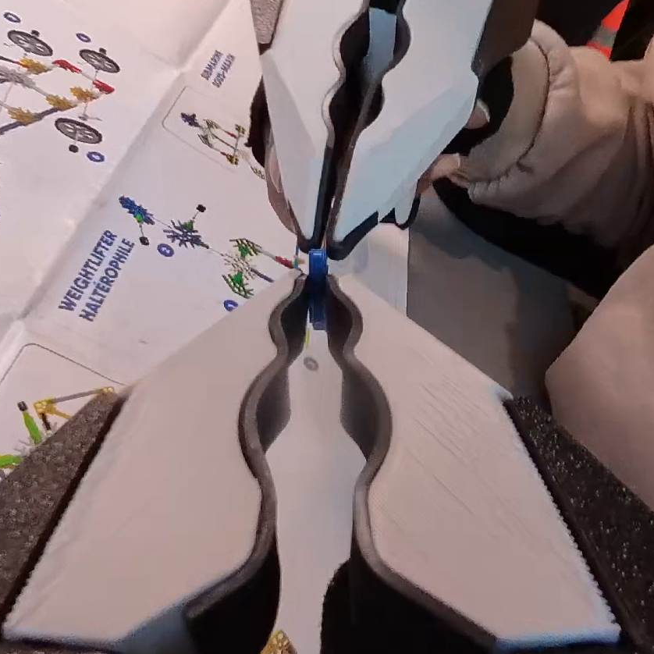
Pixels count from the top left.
What distance separates the spot at [357, 52] from the camera? No need to be exact.
Answer: Approximately 201mm
What distance separates the spot at [189, 158] from the camera? No need to be exact.
Answer: Approximately 292mm
What distance separates the spot at [596, 598] from the camera? No need to be exact.
Answer: Approximately 67mm
What distance separates the spot at [652, 505] from the camera? No need to be exact.
Answer: Approximately 232mm
What distance separates the spot at [619, 518] from the camera? No need to be exact.
Answer: Approximately 77mm
What distance separates the spot at [10, 8] from the camera? No need to be exact.
Answer: Approximately 287mm
